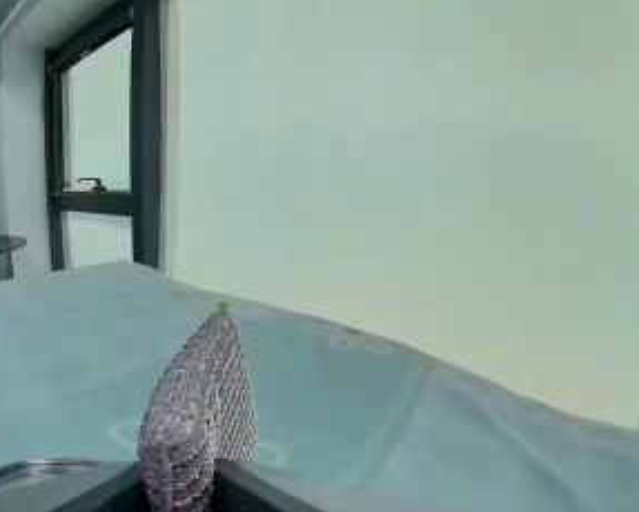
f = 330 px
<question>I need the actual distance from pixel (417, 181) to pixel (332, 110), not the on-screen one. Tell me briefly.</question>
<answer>The 3D distance between pixel (417, 181) and pixel (332, 110) comes to 28.5 cm.</answer>
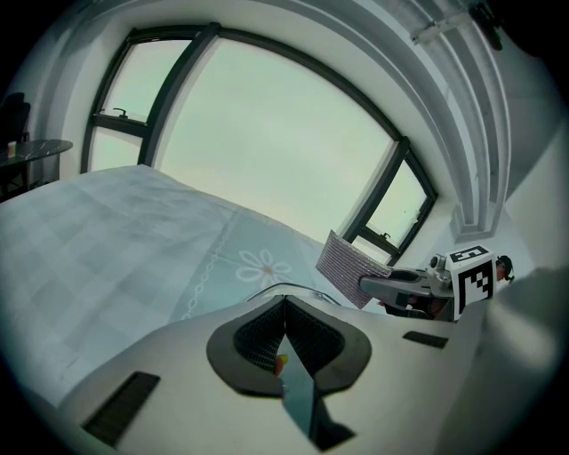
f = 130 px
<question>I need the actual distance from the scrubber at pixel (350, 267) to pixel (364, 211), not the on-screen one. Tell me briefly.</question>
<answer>The 3D distance between the scrubber at pixel (350, 267) and pixel (364, 211) comes to 97.2 cm.</answer>
